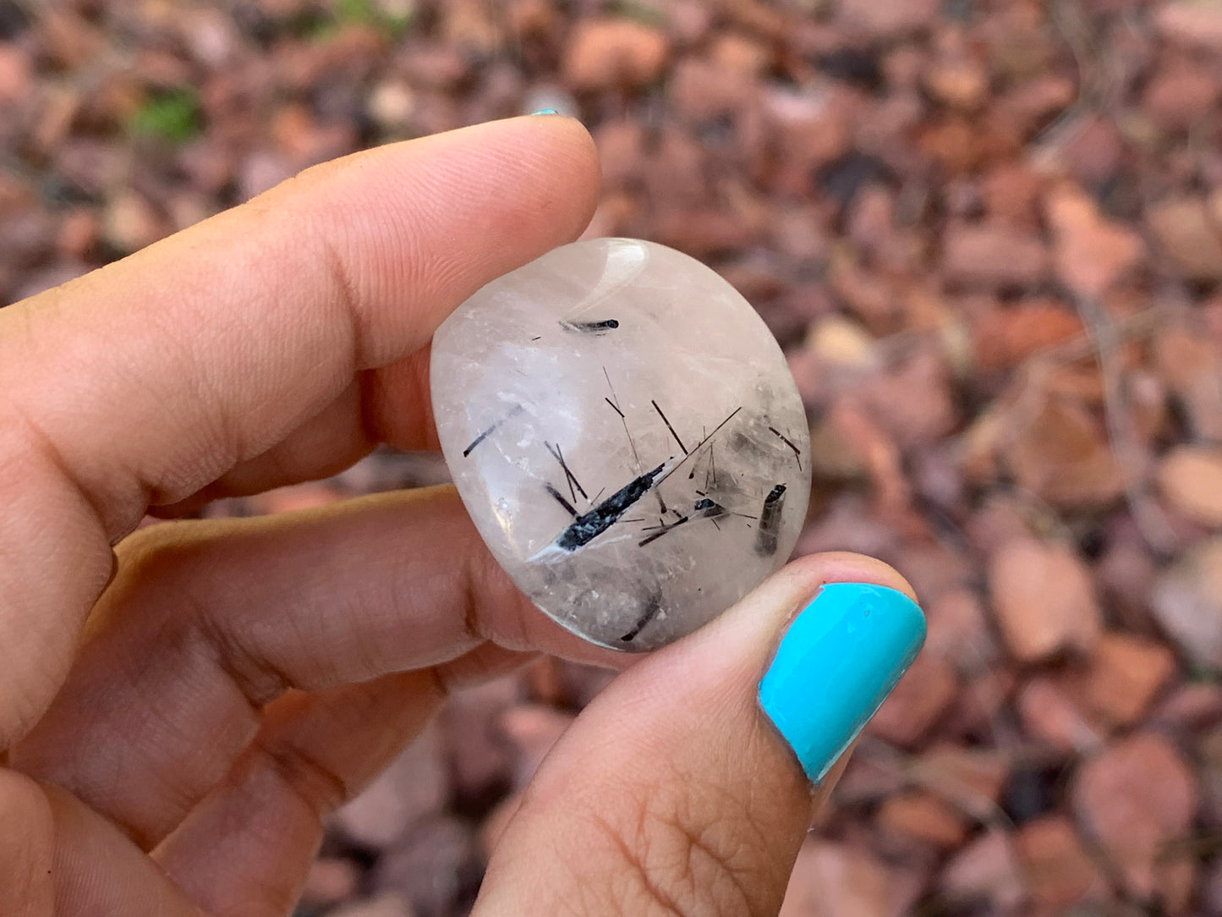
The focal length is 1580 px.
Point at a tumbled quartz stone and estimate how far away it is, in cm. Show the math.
Pixel: (622, 436)
Opposite edges: (527, 264), (717, 612)
Apparent size = √((717 − 527)² + (612 − 264)²) = 396 px
Physical size ≈ 3.6 cm
Depth = focal length × physical size ÷ apparent size = 1580 × 3.6 ÷ 396 = 14.4 cm
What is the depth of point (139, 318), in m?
0.141
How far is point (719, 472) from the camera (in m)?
0.143
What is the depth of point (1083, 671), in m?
0.210
